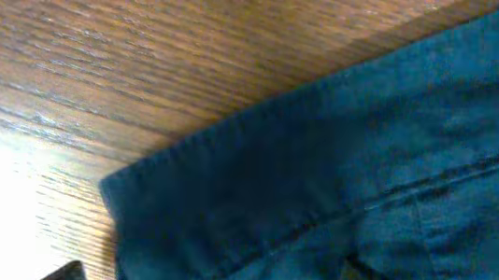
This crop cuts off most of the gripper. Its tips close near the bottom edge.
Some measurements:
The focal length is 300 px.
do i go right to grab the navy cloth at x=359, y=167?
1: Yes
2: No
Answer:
1
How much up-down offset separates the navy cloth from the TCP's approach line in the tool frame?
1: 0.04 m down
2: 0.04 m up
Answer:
2
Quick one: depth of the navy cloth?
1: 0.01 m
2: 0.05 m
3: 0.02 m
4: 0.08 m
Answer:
4
